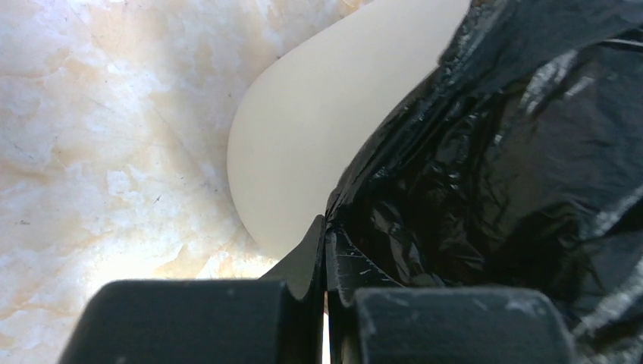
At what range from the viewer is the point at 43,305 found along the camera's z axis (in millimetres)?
201

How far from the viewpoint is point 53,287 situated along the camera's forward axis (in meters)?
0.20

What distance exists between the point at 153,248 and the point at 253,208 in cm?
7.8

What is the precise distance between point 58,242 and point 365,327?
0.25 metres

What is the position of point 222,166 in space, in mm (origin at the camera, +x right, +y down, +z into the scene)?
(-87, -13, 273)

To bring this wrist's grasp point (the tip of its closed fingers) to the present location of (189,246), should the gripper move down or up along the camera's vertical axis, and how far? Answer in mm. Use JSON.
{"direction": "down", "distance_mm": 32}

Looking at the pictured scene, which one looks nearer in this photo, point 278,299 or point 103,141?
point 278,299

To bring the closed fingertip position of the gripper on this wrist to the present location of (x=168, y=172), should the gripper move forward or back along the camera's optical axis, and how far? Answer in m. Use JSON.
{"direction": "forward", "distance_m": 0.097}

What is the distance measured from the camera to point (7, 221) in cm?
19.0

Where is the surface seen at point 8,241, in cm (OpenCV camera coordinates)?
(-18.7, 3.5, 19.1)

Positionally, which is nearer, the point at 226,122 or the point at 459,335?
the point at 459,335

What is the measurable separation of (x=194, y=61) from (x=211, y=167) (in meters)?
0.08

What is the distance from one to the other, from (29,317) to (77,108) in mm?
132

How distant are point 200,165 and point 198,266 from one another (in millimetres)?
81

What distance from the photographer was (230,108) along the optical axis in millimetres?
276

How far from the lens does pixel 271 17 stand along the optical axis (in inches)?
11.77

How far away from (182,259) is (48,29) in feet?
0.57

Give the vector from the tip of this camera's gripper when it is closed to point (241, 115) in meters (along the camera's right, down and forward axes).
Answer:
(-0.068, -0.072, 0.111)

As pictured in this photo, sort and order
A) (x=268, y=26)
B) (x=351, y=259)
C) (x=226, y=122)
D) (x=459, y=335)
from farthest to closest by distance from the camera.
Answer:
(x=268, y=26)
(x=226, y=122)
(x=351, y=259)
(x=459, y=335)

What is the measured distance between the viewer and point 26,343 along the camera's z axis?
7.75 inches

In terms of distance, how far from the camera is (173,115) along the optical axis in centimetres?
24.7

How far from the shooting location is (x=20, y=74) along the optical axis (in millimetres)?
193

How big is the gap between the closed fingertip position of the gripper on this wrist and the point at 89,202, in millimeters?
171

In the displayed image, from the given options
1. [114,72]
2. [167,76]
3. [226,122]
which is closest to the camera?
[114,72]

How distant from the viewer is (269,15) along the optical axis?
0.30m

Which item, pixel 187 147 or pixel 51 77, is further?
pixel 187 147

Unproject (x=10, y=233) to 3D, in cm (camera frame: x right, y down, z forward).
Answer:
(-18.7, 3.0, 19.2)
